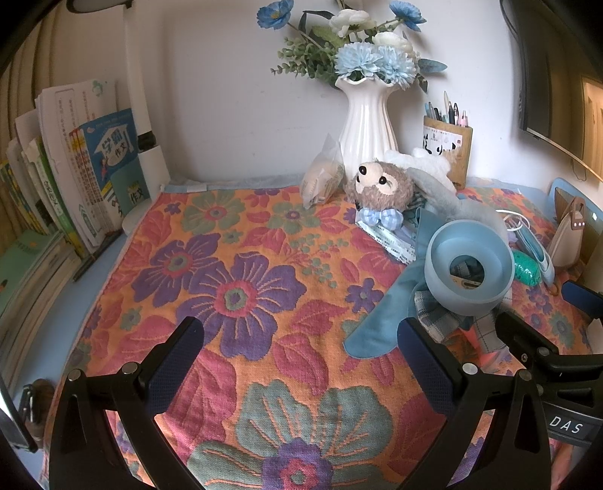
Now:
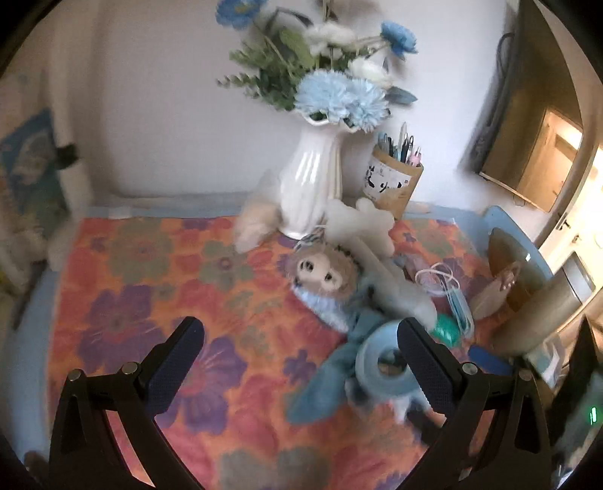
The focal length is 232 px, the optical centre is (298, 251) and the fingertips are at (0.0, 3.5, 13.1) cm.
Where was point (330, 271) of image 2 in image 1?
[384, 175]
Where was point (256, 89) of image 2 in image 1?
[303, 69]
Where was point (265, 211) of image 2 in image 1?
[328, 166]
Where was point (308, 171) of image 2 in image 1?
[361, 127]
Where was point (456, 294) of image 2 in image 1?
[527, 230]
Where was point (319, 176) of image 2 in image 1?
[372, 130]
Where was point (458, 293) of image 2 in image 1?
[529, 231]
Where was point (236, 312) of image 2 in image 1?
[301, 248]
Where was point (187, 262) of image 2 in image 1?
[256, 216]
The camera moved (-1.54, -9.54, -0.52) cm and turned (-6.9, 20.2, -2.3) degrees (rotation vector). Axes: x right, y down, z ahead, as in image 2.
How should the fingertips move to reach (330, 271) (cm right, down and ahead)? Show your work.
In image 1: (384, 175)
Lens distortion: small
Without the rotation = (384, 175) rotated by (6.9, -20.2, 2.3) degrees = (304, 151)
Parallax in y = 151 − 271 = -120 px
Pixels from centre = 151 − 251 = -100 px
Depth = (focal length × move down − pixels from centre × move ahead) ÷ parallax = (232 × (-9.54) − (-100) × (-0.52)) ÷ (-120) = (-2213.28 − 52) ÷ (-120) = -2265.28 ÷ (-120) = 18.9 cm
Right of the camera = (x − centre x) × depth ÷ focal length = (330 − 298) × 18.9 ÷ 232 = 2.6 cm
Down from the camera = (y − centre y) × depth ÷ focal length = (271 − 251) × 18.9 ÷ 232 = 1.6 cm
From the fingertips = (right, down, depth) − fingertips = (2.6, 1.6, 18.9) − (0.0, 3.5, 13.1) = (2.6, -1.9, 5.8) cm
Would the fingertips close on that exact spot? no
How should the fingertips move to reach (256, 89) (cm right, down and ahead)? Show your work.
In image 1: (303, 69)
Lens distortion: too large to triangulate
Depth by eye ≈ 20.5 cm
Right of the camera ≈ -4.7 cm
Down from the camera ≈ -17.7 cm
From the fingertips = (right, down, depth) − fingertips = (-4.7, -17.7, 20.5) − (0.0, 3.5, 13.1) = (-4.7, -21.2, 7.4) cm
Would the fingertips close on that exact spot? no
